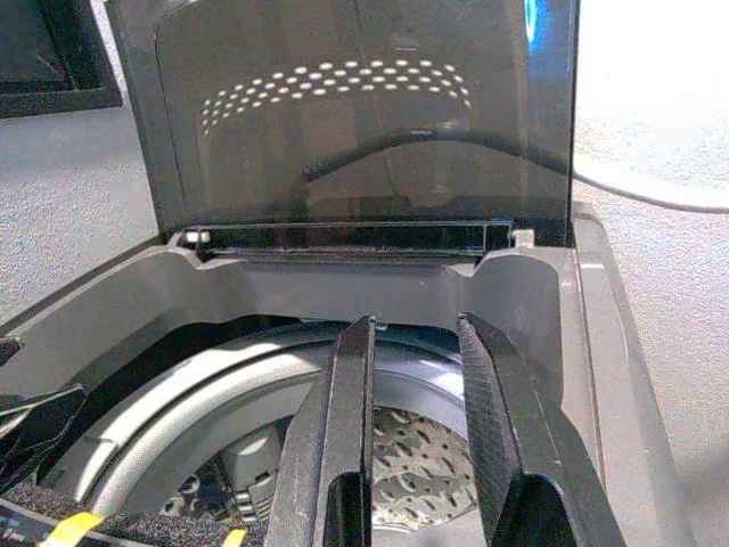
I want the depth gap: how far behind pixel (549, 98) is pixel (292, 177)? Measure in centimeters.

12.1 cm

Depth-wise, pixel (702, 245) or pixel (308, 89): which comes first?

pixel (308, 89)

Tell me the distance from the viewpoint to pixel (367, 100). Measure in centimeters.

39.9 cm

